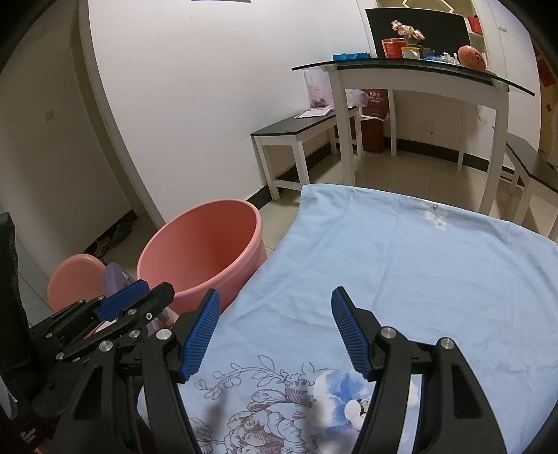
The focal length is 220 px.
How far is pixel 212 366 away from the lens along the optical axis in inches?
7.34

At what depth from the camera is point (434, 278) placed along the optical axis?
0.20 meters

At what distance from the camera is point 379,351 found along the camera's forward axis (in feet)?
0.21

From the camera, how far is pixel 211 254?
0.44 m

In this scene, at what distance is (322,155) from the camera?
168.7cm

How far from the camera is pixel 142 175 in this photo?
28.65 inches

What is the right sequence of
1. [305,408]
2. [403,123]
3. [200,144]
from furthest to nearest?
[403,123]
[200,144]
[305,408]

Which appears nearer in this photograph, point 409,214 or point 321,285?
point 321,285

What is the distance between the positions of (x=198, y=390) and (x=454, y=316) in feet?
0.93

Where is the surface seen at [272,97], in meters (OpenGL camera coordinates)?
(-0.033, 0.859, -1.117)

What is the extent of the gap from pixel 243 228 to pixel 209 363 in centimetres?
24.0

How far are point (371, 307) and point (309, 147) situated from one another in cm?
156.0

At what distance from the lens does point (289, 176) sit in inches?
57.79

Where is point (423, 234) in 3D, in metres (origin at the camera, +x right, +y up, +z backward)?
(0.208, 0.004, -0.256)

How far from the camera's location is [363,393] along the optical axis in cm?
14.2

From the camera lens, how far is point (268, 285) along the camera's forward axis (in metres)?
0.26

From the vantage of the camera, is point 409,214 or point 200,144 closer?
point 409,214

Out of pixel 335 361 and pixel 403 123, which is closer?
pixel 335 361

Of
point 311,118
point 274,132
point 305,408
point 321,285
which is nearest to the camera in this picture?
point 305,408

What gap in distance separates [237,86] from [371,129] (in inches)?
44.81

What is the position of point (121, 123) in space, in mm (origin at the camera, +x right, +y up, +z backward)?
(-604, 442, -578)

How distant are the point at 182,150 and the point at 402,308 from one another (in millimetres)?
964

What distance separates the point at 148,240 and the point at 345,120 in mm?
1461
